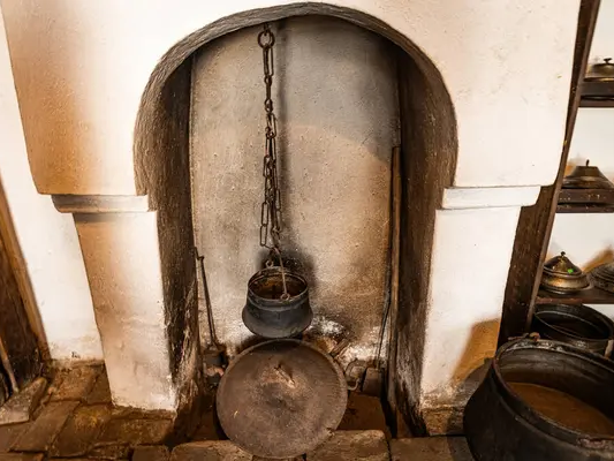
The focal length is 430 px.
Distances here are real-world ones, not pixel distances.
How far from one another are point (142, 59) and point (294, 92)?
90cm

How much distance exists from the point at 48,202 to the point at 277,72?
1.28m

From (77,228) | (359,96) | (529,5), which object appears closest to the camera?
(529,5)

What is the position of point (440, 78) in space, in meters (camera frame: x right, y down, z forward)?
(0.43, -0.48, 1.36)

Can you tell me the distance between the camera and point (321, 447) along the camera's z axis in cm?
182

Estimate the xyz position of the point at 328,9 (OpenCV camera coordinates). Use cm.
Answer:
(7, -70, 134)

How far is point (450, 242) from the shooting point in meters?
1.65

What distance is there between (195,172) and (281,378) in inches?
44.2

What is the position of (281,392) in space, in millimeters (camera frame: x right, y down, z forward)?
(-118, 758, 1990)

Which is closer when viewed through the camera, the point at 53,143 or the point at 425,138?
the point at 53,143

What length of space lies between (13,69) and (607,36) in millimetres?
2443

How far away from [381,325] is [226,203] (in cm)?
113

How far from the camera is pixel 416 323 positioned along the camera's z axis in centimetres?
194

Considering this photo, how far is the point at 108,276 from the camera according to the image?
1722mm

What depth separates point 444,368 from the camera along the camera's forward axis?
186 cm

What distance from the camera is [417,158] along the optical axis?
73.8 inches

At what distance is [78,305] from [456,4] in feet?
7.36

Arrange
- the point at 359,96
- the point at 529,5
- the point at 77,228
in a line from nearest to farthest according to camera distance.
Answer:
the point at 529,5
the point at 77,228
the point at 359,96

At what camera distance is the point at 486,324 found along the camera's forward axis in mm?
1802

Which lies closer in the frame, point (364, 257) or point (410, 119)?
point (410, 119)

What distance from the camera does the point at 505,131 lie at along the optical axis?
1413mm

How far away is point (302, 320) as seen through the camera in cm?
194

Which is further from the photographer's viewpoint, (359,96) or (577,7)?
(359,96)
